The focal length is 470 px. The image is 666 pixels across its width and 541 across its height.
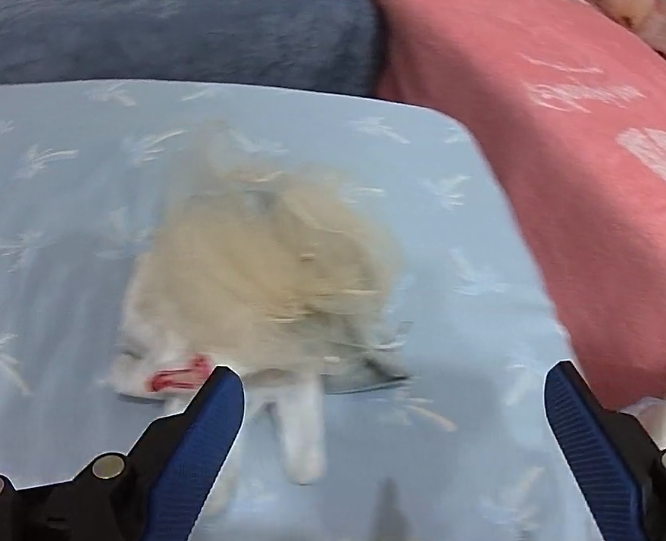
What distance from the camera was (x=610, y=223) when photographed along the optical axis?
0.408 meters

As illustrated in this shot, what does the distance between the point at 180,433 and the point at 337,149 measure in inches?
13.04

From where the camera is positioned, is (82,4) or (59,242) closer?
(59,242)

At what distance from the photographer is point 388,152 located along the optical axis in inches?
15.82

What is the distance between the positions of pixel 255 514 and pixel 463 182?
1.048 feet

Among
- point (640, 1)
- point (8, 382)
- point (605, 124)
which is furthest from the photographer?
point (640, 1)

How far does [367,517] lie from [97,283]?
0.691 feet

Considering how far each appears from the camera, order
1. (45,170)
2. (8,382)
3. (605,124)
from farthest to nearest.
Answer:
(605,124) > (45,170) > (8,382)

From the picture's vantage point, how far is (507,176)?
51.0cm

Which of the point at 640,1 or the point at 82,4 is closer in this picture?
the point at 82,4

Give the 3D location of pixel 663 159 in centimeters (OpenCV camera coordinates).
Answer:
(40.2, -13.4, 45.5)

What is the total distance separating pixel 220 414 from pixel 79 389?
0.174m

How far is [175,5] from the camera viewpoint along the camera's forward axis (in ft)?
1.694

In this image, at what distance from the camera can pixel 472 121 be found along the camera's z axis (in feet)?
1.749

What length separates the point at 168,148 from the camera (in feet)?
1.136

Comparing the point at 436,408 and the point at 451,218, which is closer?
the point at 436,408

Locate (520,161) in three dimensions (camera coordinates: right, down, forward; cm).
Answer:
(21.0, -12.3, 48.6)

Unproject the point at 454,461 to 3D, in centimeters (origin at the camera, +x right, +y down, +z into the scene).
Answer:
(6.9, 11.4, 25.3)

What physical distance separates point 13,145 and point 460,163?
40.7cm

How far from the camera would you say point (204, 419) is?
0.318 feet

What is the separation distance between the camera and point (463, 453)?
0.257 meters

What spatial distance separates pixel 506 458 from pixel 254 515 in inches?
6.07

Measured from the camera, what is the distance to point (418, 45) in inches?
22.79
